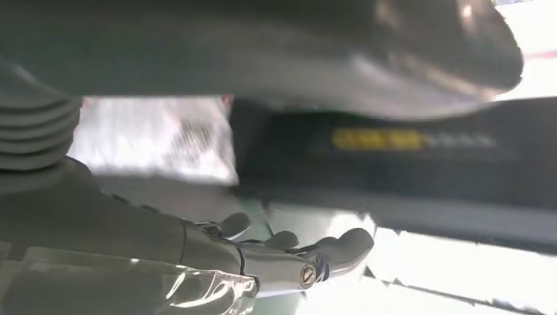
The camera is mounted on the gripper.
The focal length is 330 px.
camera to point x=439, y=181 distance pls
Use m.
0.234

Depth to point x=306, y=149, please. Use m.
0.327

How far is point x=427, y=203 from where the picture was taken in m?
0.230

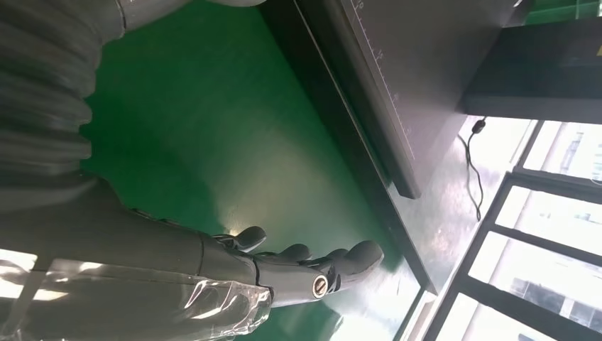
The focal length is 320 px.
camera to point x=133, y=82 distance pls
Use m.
0.219

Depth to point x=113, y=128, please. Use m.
0.217

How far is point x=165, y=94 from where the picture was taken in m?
0.234

